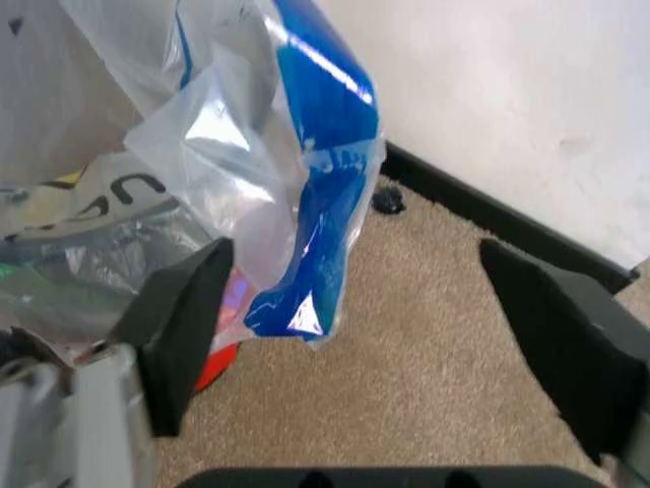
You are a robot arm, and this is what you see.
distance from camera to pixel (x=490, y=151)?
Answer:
The camera is 48.2 centimetres from pixel (x=490, y=151).
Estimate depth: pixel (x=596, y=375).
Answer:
I'd say 7.7 centimetres.
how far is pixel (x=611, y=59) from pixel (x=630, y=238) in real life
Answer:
About 22.1 centimetres apart.
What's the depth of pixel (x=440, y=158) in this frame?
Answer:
Looks like 52.1 centimetres.
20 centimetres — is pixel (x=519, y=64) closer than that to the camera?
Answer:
no
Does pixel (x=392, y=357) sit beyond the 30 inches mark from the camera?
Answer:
no
